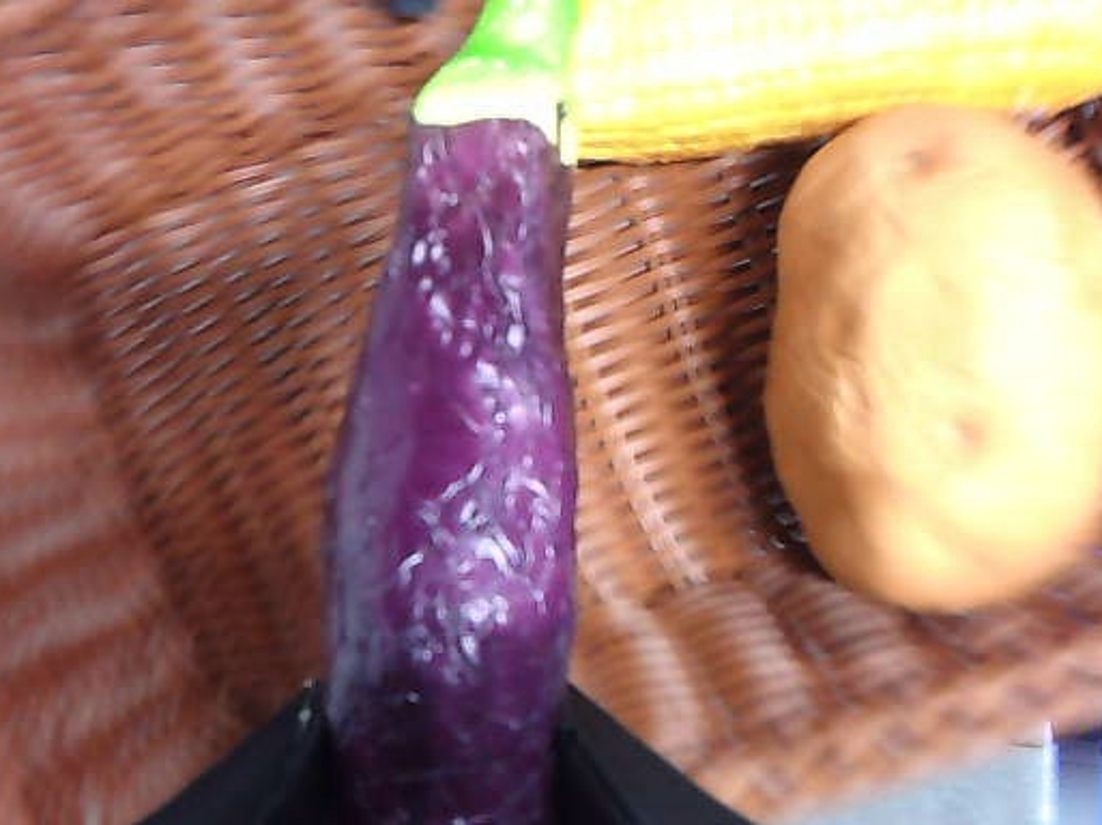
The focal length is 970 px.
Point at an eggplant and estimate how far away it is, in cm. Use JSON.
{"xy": [454, 538], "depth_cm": 9.4}
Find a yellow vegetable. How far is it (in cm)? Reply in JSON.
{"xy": [808, 74], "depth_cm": 19.6}
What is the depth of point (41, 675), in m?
0.216
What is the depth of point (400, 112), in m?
0.238
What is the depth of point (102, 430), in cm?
25.3
